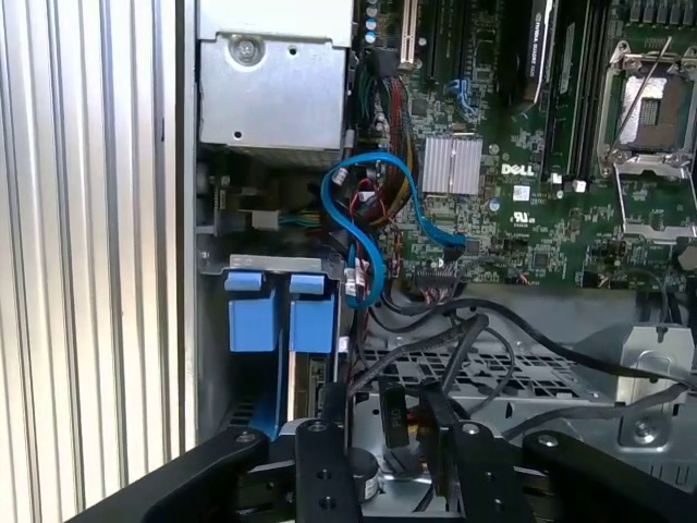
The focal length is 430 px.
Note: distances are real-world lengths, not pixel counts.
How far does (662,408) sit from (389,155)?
25.2 centimetres

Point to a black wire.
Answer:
(463,343)

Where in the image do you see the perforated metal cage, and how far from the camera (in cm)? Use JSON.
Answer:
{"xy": [540, 373], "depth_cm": 32.8}

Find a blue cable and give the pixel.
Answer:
[365,239]

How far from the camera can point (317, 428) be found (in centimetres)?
11.5

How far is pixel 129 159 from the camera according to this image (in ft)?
1.133

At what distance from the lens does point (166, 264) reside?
35.9cm

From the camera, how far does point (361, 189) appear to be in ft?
0.982

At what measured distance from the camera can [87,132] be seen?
0.340 m

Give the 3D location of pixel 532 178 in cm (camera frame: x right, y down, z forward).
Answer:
(14.6, -7.1, 34.0)

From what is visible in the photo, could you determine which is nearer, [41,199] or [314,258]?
[314,258]

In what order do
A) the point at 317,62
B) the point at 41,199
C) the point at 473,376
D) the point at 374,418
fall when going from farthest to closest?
the point at 41,199 → the point at 473,376 → the point at 374,418 → the point at 317,62

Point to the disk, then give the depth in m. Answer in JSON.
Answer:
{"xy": [310, 321], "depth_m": 0.212}

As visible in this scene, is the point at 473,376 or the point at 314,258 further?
the point at 473,376

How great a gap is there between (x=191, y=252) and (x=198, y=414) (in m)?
0.086

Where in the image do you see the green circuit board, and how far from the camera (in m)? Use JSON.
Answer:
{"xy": [523, 184], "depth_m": 0.341}

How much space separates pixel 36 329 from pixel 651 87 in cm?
53.5

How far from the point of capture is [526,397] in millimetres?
286

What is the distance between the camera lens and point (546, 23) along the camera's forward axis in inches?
10.11

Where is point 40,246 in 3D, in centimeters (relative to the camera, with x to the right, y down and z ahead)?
(-25.1, -1.7, 35.0)

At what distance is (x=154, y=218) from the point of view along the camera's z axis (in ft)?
1.159

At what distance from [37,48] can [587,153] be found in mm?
430
